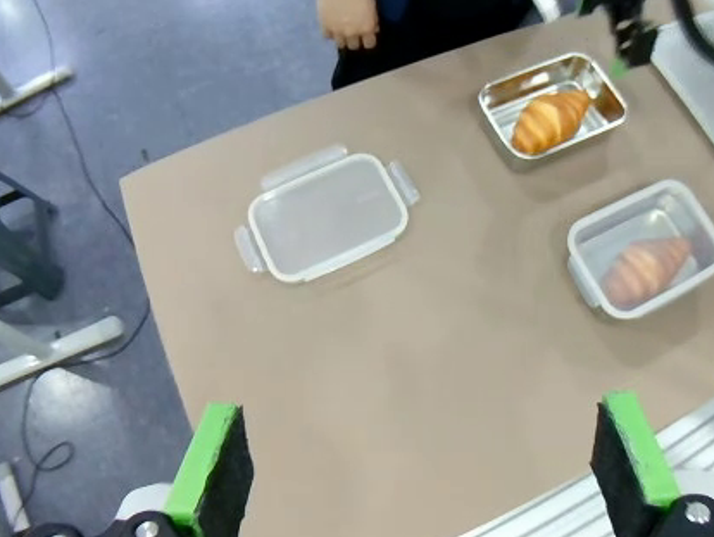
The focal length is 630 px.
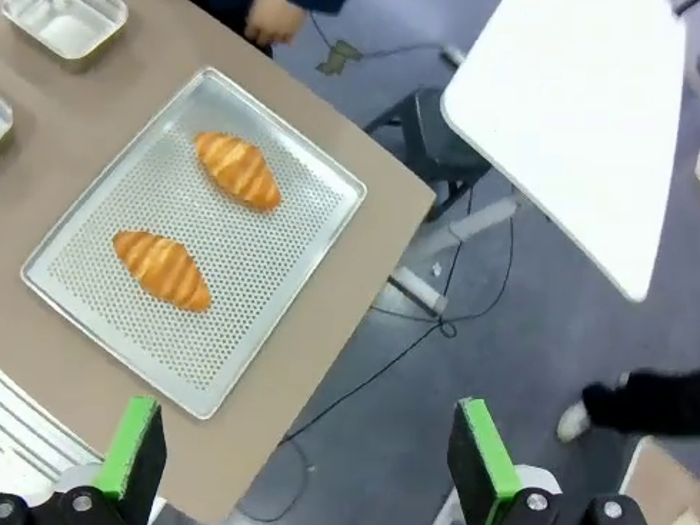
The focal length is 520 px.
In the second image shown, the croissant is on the left.
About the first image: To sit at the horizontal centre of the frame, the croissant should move left.
